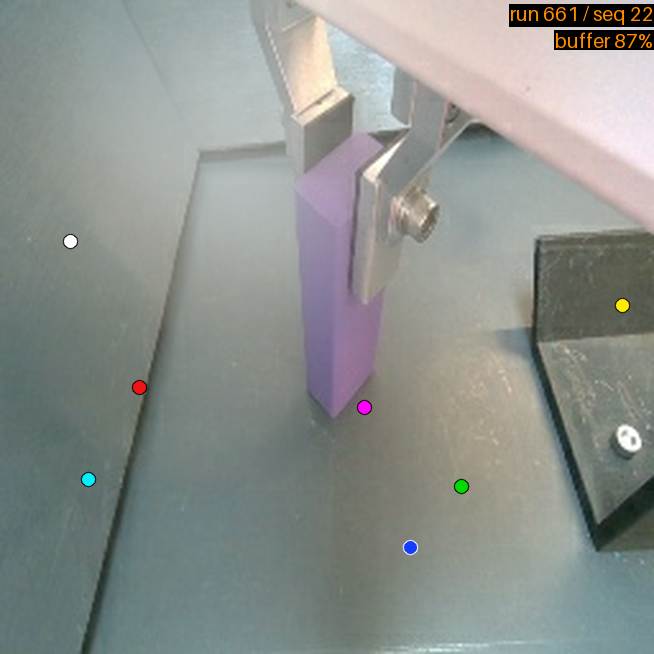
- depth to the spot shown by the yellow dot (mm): 203
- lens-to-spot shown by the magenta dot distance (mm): 205
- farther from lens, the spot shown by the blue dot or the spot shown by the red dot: spot shown by the red dot
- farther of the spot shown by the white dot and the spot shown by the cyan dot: spot shown by the white dot
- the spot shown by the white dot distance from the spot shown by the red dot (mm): 66
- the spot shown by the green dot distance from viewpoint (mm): 182
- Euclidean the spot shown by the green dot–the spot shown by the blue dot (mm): 32
